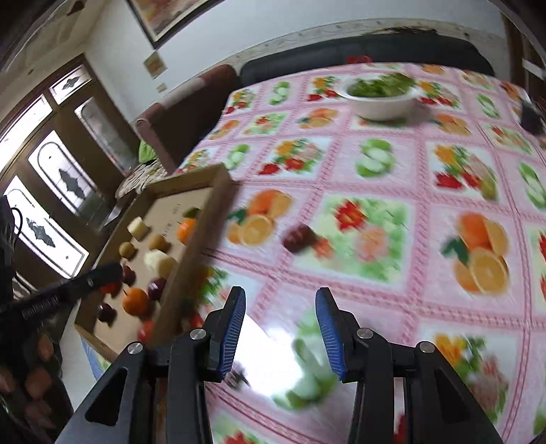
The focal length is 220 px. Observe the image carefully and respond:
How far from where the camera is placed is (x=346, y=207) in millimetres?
219

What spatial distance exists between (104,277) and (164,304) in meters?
0.064

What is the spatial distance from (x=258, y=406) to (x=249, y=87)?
2.219ft

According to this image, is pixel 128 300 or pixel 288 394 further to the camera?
pixel 128 300

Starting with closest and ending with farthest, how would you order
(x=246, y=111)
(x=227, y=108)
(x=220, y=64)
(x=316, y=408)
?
1. (x=316, y=408)
2. (x=246, y=111)
3. (x=227, y=108)
4. (x=220, y=64)

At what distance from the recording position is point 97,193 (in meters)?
2.284

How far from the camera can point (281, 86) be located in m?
0.480

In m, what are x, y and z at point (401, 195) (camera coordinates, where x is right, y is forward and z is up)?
(0.135, 0.201, 0.030)

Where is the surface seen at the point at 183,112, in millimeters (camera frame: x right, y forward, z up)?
(-614, 1265, 756)

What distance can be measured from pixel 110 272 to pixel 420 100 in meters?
0.540

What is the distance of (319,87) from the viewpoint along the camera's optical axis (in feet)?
1.400

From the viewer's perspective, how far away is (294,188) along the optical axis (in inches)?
10.61

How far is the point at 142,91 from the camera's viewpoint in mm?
2100

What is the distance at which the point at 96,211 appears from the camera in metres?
2.307

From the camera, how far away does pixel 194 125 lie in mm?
1377

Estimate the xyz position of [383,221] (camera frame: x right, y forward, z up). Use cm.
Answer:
(10.6, 19.1, 0.2)

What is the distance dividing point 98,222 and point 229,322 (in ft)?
10.898

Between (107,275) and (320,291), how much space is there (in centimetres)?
17.0

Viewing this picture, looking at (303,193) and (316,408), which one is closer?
(316,408)

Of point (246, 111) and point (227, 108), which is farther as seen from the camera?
point (227, 108)

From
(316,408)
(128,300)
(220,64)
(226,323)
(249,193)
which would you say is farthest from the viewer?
(220,64)

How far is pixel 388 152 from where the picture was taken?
0.249m

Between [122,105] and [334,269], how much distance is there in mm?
3719
